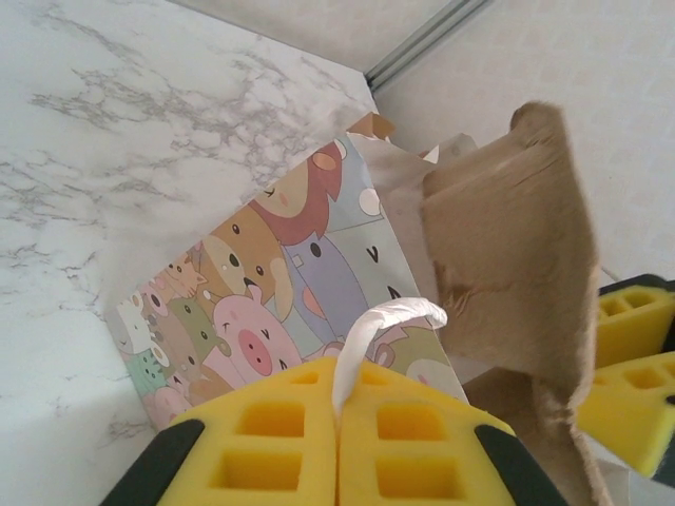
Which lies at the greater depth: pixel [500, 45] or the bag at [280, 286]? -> pixel [500, 45]
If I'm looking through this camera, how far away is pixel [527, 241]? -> approximately 127 millimetres
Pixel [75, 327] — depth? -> approximately 300 millimetres
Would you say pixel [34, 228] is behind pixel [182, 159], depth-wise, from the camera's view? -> nope
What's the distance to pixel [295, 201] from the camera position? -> approximately 155 millimetres
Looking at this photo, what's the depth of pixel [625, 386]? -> approximately 150 millimetres
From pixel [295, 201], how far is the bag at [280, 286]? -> approximately 39 millimetres
